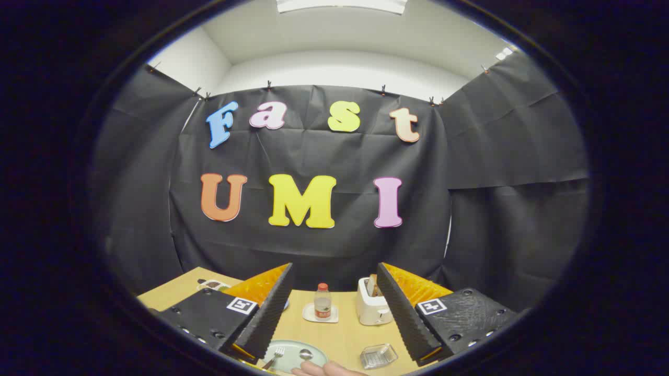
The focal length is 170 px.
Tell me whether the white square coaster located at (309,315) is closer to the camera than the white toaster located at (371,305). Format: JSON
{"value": false}
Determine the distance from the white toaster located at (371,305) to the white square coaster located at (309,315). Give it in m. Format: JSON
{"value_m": 0.283}
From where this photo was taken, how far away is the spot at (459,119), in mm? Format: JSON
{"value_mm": 754}
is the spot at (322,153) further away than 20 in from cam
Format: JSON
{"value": true}
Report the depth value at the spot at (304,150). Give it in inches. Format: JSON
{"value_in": 35.1}
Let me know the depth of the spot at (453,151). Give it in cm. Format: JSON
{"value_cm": 84.3}
